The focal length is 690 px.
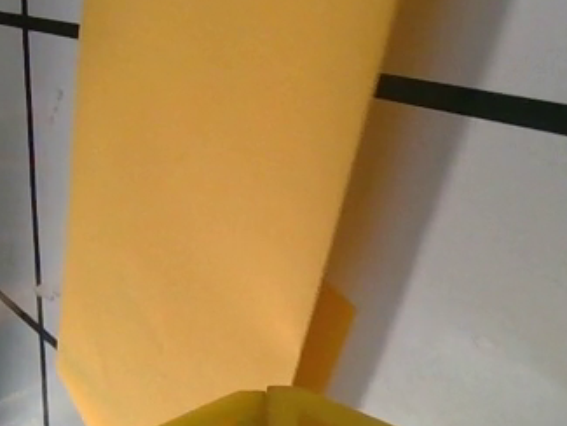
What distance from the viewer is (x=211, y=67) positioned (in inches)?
5.18

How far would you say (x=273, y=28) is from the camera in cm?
11.7

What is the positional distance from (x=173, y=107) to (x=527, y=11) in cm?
7.7

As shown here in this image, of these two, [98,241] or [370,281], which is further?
[98,241]

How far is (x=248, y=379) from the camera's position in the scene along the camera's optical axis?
13.9 centimetres

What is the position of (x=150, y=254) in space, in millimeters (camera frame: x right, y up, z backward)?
(-31, -9, -161)

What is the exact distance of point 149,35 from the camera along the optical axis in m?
0.146

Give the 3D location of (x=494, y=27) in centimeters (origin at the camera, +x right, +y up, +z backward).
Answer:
(2.8, 2.5, -9.3)

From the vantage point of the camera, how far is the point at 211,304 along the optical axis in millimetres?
145

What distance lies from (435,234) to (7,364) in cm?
20.5

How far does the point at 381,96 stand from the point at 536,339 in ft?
0.139

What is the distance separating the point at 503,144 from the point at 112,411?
0.140 meters

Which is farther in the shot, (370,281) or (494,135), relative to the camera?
(370,281)

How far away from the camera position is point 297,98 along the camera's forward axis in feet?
0.379

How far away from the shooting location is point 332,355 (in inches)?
5.07

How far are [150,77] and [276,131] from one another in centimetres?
4.1

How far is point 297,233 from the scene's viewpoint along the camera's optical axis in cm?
12.1

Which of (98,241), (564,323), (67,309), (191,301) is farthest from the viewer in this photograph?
(67,309)

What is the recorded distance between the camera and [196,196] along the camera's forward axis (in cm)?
14.3

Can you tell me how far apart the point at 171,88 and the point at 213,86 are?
15mm

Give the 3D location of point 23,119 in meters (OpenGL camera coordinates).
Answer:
(-0.080, 0.029, -0.206)

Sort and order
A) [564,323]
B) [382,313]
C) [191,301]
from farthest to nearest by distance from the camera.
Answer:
[191,301]
[382,313]
[564,323]

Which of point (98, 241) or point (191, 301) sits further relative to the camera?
point (98, 241)
